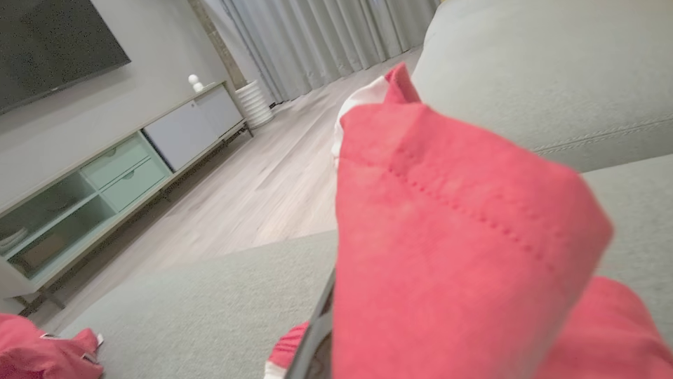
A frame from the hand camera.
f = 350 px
Question: Need depth of point (156,261) from the camera. [m] Digits only.
Answer: 1.58

Question: Is distance camera to point (250,27) smaller than 2.6 m?
Answer: nope

Question: Quick one: depth of point (622,250), in m? Digits only.
Answer: 0.18

Question: Report the depth value at point (62,114). [m] Digits only.
Answer: 2.13

Question: How far away from the viewer does point (1,45) sit, in m? Digits only.
Answer: 1.87

Question: From where this photo was taken, how far away is point (50,168), in m? Digits only.
Answer: 2.00

